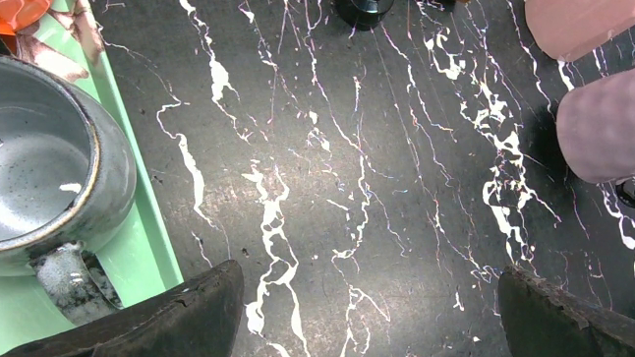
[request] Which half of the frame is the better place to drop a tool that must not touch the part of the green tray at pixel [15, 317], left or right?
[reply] Right
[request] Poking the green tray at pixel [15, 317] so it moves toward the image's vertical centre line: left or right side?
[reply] Left
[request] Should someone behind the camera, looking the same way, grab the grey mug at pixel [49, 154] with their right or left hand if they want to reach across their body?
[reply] Right
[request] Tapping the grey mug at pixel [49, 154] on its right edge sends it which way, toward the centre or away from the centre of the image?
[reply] Away from the centre
